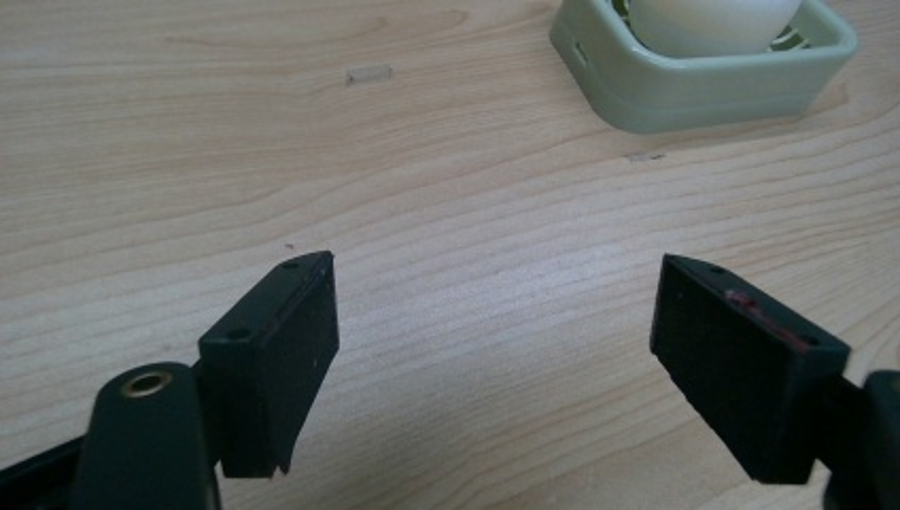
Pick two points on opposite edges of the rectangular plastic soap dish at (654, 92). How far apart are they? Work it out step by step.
Real size ≈ 11.8 cm
Edges: (569, 66), (839, 66)
Apparent size = 839 − 569 = 270 px
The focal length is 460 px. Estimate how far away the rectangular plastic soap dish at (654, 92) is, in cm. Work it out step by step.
Distance from the camera = focal length × real size ÷ apparent size = 460 × 11.8 ÷ 270 = 20.1 cm
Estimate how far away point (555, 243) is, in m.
0.17
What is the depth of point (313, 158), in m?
0.18
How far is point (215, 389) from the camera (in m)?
0.07
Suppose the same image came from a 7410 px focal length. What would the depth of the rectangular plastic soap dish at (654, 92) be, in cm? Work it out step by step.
Distance from the camera = focal length × real size ÷ apparent size = 7410 × 11.8 ÷ 270 = 323.8 cm
